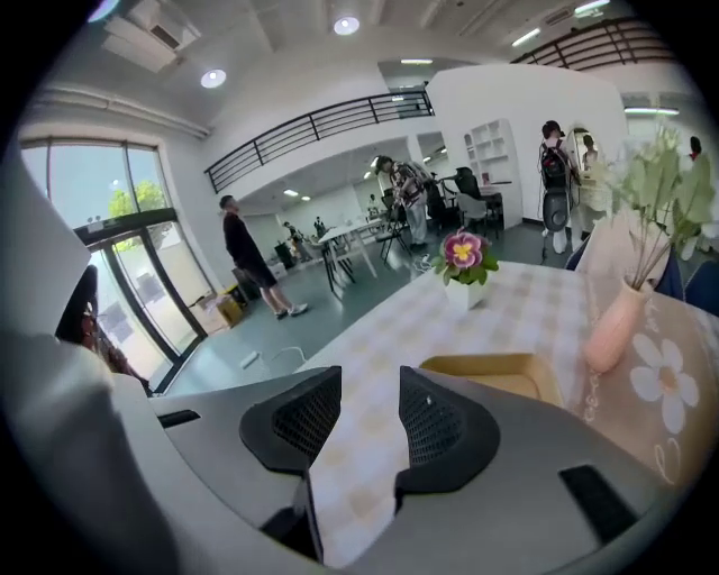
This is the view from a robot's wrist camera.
Input: From this vantage point, how far off is the container near (x=494, y=376) in m? No need to be exact. Reply in plain English.
Output: In this image, the depth of the container near (x=494, y=376) is roughly 0.2 meters.
Input: From this vantage point, how far off is the spot at pixel (x=460, y=308) in m? No need to be exact. Reply in plain English.
Output: In this image, the depth of the spot at pixel (x=460, y=308) is roughly 0.3 meters.
Input: From this vantage point, how far off is the spot at pixel (x=301, y=331) in m? No need to be exact. Reply in plain English.
Output: In this image, the depth of the spot at pixel (x=301, y=331) is roughly 1.8 meters.
Input: From this vantage point, how far off is the spot at pixel (x=236, y=355) in m? No need to be exact. Reply in plain English.
Output: In this image, the depth of the spot at pixel (x=236, y=355) is roughly 1.7 meters.
Input: From this vantage point, how far off is the spot at pixel (x=397, y=252) in m? No need to be exact. Reply in plain English.
Output: In this image, the depth of the spot at pixel (x=397, y=252) is roughly 3.0 meters.
Input: From this vantage point, how far off is the spot at pixel (x=501, y=158) in m? No need to be exact. Reply in plain English.
Output: In this image, the depth of the spot at pixel (x=501, y=158) is roughly 2.0 meters.
Input: What depth does the camera see the spot at pixel (x=264, y=189) at in m? No need to be exact. Reply in plain English.
Output: The estimated depth of the spot at pixel (x=264, y=189) from the camera is 3.6 meters.
Input: How far is the container near (x=494, y=376) to the spot at pixel (x=301, y=331) in m? No need to be exact. Reply in plain English.
Output: The vector from the container near (x=494, y=376) to the spot at pixel (x=301, y=331) has a length of 1.9 meters.
